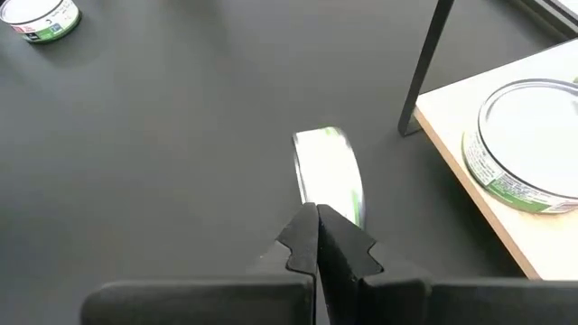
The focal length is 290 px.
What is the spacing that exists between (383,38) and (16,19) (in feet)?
1.519

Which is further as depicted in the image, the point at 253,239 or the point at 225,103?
the point at 225,103

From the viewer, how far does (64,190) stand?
28.5cm

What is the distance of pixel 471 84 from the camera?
0.242 metres

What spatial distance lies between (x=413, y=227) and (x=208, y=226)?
171 millimetres

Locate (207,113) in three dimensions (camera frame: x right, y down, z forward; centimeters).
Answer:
(-8.8, -5.4, 31.2)

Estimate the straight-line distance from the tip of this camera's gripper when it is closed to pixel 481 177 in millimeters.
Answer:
142

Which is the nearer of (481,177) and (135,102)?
(481,177)

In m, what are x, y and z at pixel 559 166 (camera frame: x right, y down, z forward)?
(0.156, 0.002, 0.168)

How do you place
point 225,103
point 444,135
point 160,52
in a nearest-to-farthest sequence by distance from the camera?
point 444,135
point 225,103
point 160,52

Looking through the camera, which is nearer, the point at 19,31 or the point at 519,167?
the point at 519,167

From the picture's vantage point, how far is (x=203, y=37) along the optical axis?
0.370 m

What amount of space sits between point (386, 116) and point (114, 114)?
293 mm

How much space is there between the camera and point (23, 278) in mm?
248

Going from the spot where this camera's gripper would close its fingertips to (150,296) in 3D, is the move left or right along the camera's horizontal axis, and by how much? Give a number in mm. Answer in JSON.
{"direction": "left", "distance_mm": 27}

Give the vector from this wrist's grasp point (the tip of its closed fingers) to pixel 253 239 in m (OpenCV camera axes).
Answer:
(-0.041, 0.045, 0.135)

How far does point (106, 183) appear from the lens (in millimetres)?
284

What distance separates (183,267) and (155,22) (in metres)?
0.332

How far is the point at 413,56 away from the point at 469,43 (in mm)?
64

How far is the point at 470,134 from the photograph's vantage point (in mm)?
199

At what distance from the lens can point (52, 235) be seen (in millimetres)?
264

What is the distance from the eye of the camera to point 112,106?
0.330 metres

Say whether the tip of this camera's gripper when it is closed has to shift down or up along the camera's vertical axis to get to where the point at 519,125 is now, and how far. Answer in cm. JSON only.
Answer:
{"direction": "up", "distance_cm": 4.3}

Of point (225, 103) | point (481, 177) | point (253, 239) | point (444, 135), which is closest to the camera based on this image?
point (481, 177)

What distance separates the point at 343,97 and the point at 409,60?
88 millimetres

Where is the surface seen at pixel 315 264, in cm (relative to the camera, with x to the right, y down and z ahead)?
(0.6, 2.2, 6.5)

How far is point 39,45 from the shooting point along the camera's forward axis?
39.6cm
